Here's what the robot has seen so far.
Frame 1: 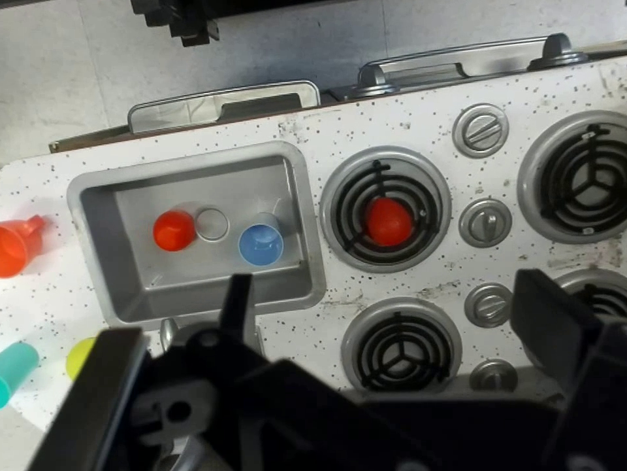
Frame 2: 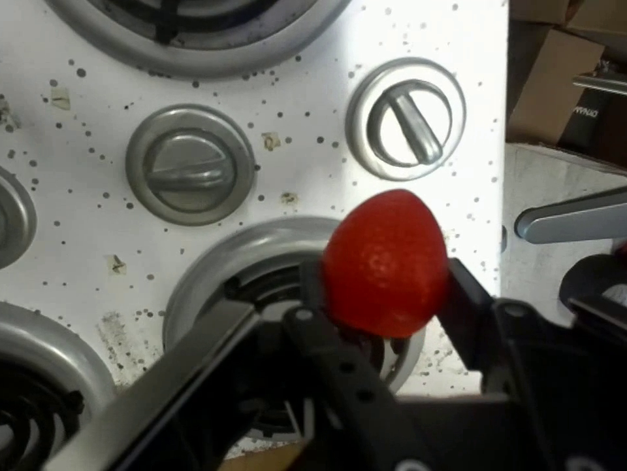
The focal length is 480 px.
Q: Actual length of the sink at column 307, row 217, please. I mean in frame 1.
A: Around 9.5 inches long.
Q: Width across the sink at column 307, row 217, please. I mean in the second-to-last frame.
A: Something like 6.7 inches.
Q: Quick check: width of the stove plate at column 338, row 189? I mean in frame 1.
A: Looks like 5.1 inches.
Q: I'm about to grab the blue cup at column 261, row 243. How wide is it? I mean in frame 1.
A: About 1.8 inches across.
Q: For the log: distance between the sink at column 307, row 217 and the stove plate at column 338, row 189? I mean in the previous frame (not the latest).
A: The distance is about 1.8 inches.
